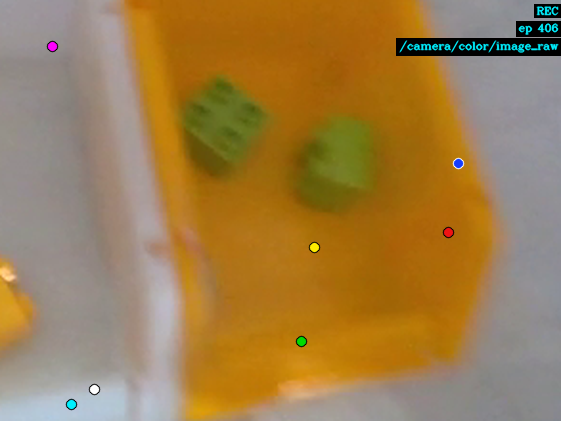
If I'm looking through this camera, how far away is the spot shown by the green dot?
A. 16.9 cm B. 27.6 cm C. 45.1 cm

B. 27.6 cm

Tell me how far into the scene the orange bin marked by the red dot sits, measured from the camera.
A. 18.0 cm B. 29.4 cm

B. 29.4 cm

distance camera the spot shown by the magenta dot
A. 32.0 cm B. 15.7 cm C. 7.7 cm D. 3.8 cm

A. 32.0 cm

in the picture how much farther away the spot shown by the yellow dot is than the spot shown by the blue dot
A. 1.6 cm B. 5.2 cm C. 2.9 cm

B. 5.2 cm

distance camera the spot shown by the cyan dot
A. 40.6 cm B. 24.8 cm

B. 24.8 cm

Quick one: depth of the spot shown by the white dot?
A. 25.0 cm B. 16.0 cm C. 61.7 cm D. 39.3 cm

A. 25.0 cm

